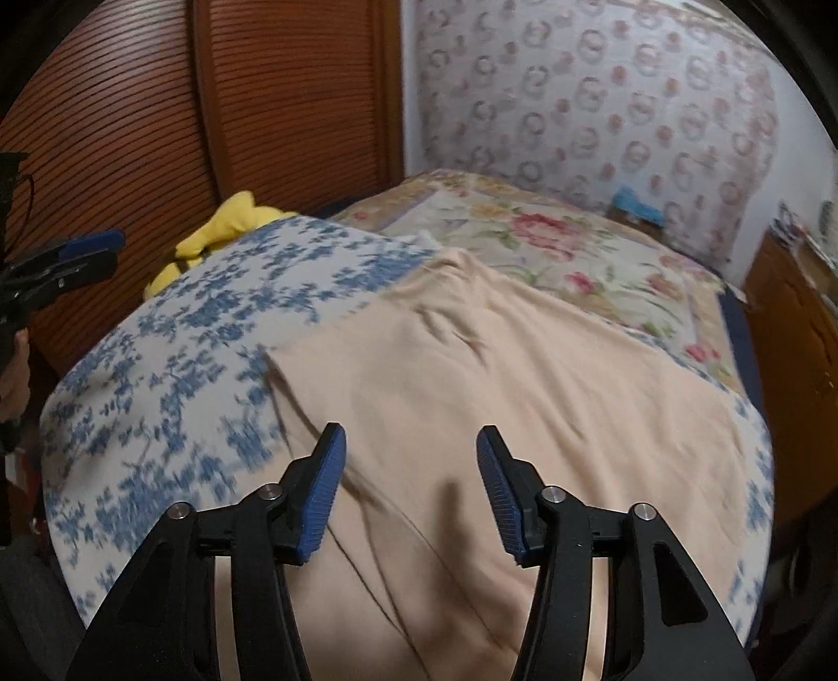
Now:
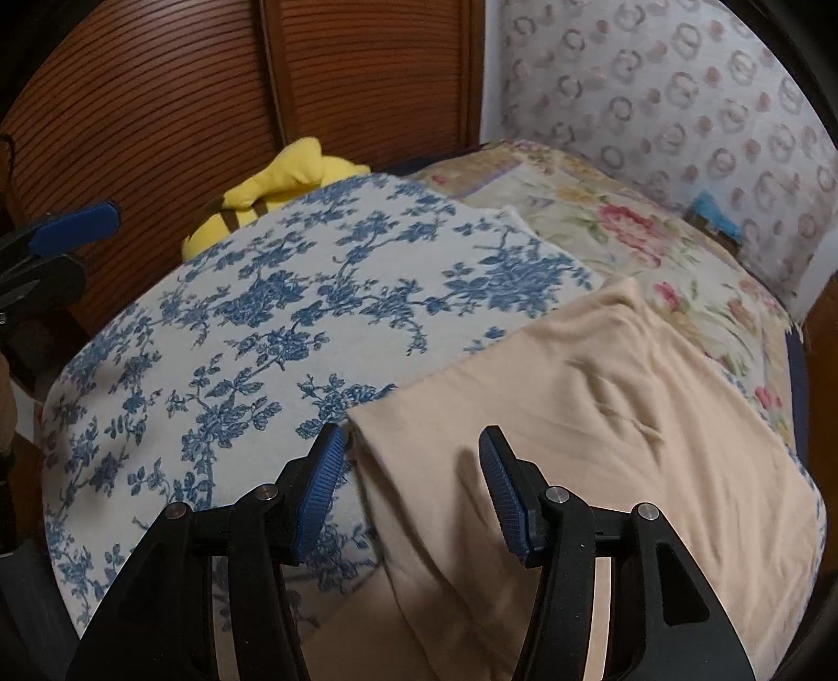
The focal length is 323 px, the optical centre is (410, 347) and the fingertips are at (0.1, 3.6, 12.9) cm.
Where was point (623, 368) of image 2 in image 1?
[446, 302]
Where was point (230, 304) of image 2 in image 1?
[191, 316]
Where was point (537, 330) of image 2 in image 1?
[388, 294]
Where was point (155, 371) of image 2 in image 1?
[138, 366]
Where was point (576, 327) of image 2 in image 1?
[414, 286]
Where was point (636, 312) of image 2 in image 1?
[461, 269]
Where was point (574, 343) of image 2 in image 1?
[415, 296]
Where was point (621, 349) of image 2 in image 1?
[444, 291]
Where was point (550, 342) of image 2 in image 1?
[398, 300]
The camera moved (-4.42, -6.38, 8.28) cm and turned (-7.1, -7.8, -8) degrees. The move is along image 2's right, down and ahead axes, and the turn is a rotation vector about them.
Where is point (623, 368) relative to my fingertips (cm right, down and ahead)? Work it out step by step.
In image 1: (446, 302)
Lens distortion: too large to triangulate
Estimated depth ≈ 13.6 cm
Right of the camera ≈ 10.6 cm
Down from the camera ≈ 1.1 cm
From the fingertips = (right, down, depth) - fingertips = (10.6, 1.1, 13.6) - (0.1, 3.6, 12.9) = (10.5, -2.5, 0.7) cm
Would the fingertips close on that exact spot? no
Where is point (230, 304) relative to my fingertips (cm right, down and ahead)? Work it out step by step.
In image 1: (191, 316)
Lens distortion: too large to triangulate
Estimated depth ≈ 21.2 cm
Right of the camera ≈ -13.4 cm
Down from the camera ≈ -3.2 cm
From the fingertips = (right, down, depth) - fingertips = (-13.4, -3.2, 21.2) - (0.1, 3.6, 12.9) = (-13.5, -6.8, 8.3) cm
Would the fingertips close on that exact spot? no
